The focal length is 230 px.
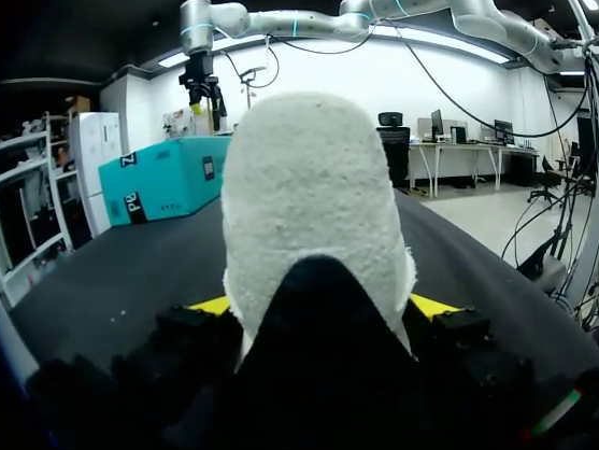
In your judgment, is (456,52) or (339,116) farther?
(456,52)

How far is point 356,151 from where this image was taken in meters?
0.062

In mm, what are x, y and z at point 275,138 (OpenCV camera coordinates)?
(-7, -24, 61)

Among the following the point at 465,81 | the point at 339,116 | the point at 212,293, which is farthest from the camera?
the point at 465,81

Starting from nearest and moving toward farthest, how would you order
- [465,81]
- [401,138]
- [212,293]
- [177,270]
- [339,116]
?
[339,116] < [212,293] < [177,270] < [401,138] < [465,81]

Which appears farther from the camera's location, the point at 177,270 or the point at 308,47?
the point at 308,47

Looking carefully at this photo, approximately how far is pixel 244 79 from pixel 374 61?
1.905 m

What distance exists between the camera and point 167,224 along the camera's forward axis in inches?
15.40

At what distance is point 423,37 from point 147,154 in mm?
3729

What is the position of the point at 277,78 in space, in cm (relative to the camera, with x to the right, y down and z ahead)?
(-35.0, -205.7, 270.8)

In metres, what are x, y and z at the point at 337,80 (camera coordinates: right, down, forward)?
(0.488, -2.038, 2.695)

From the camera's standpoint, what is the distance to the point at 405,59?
8.142 feet

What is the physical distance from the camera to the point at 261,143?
0.062m

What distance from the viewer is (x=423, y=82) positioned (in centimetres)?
259.9

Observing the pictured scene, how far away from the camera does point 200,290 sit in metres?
0.182

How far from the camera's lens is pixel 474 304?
0.111 m

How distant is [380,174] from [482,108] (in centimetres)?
452.9

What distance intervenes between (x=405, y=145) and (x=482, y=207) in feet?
4.114

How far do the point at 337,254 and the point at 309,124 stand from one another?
3.8cm

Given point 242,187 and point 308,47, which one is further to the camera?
point 308,47

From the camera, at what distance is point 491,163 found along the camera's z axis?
113.17 inches

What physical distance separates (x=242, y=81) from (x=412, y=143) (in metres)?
2.219

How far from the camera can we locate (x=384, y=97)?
2.756 metres
